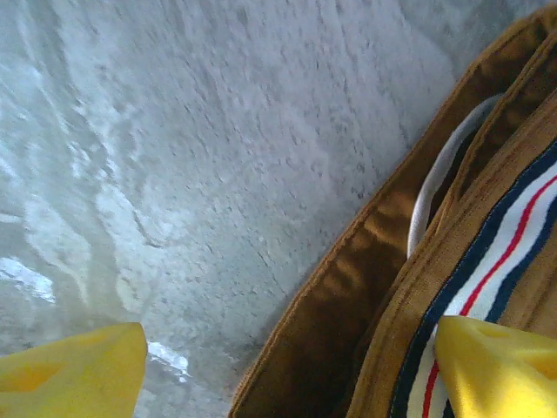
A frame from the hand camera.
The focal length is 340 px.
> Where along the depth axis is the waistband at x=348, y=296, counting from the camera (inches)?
It's roughly 4.9 in from the lens.
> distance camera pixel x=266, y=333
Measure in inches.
Looks like 4.8 in.
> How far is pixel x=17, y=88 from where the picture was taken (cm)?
Pixel x=17, y=88 sits about 8.7 cm away.
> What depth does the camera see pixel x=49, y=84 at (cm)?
I'd estimate 8.9 cm.
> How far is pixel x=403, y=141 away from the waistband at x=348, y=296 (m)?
approx 0.061 m
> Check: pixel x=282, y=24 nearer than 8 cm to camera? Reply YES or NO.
NO
